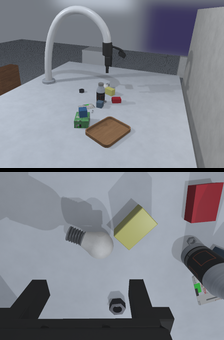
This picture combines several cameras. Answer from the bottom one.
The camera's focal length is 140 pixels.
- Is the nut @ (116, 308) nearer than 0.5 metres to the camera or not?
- yes
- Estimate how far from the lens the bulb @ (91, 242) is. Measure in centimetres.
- Roughly 22.0 centimetres from the viewpoint.
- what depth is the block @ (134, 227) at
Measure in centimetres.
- Somewhere near 20.7 centimetres.
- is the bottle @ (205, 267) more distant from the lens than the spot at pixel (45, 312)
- no
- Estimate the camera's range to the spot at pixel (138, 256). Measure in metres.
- About 0.273 metres from the camera.
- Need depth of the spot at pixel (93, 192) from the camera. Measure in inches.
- Roughly 8.9 inches from the viewpoint.
